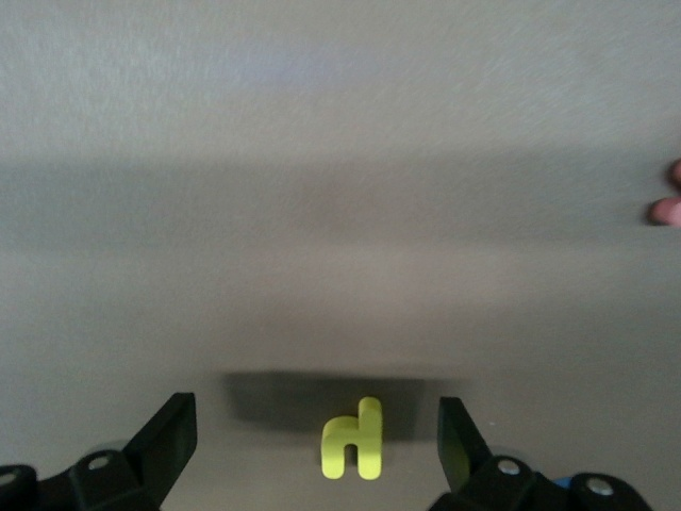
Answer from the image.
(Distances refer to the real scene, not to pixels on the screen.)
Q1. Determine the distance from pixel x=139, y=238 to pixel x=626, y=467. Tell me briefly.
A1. About 20.6 cm apart.

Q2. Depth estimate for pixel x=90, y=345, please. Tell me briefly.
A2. Pixel x=90, y=345 sits about 15.6 cm away.

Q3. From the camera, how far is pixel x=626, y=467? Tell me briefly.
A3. Roughly 16.4 cm from the viewpoint.

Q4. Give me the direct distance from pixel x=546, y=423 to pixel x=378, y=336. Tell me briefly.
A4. 7.5 cm

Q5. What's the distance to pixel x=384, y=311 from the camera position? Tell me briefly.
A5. I'd estimate 14.8 cm.

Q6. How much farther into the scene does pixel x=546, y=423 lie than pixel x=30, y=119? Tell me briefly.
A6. Around 2.6 cm, I think.

